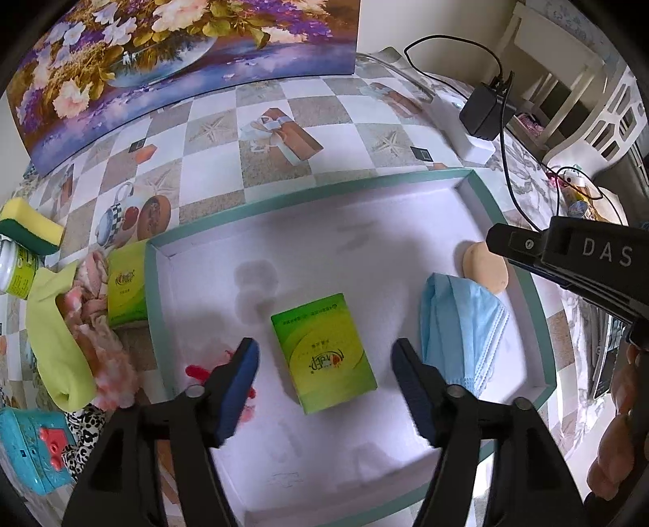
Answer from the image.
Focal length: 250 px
Compare the depth of the blue face mask at column 459, row 320 and the tan round puff at column 486, row 268. Which is farther?
tan round puff

What is the depth value of the green tissue pack at column 325, row 353 in centimeters? Just the number.
13.8

distance camera point column 299, row 296
(in centimeters) Just the number.
17.3

Compute the depth of point column 252, row 279 in camera coordinates. (in centimeters) Just the number.
17.3

